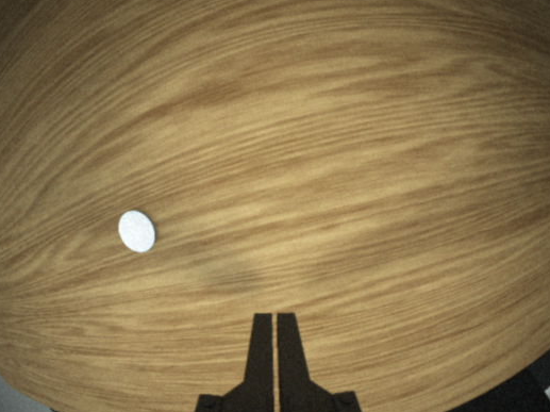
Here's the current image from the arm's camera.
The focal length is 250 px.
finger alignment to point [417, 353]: right by 114 mm, down by 59 mm
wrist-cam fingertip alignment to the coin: left by 75 mm, up by 40 mm
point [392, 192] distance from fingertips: 88 mm
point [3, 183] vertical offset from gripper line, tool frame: up by 81 mm
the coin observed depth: 123 mm
